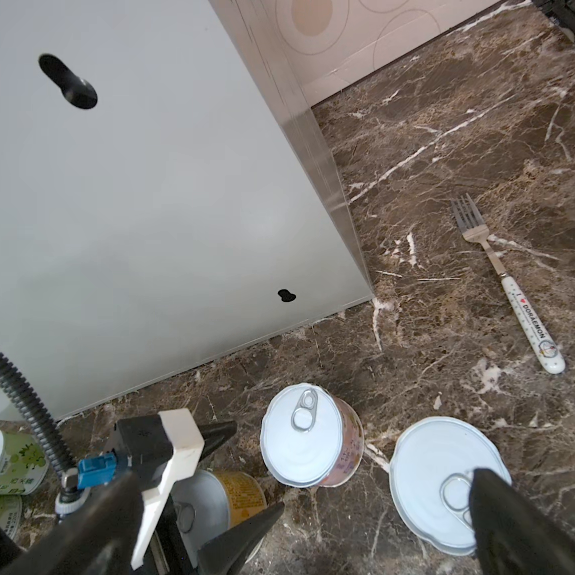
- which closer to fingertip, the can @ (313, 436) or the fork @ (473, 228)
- the can
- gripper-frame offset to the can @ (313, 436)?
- right: 0.4 inches / down: 5.0 inches / forward: 5.2 inches
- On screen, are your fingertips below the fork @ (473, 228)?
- yes
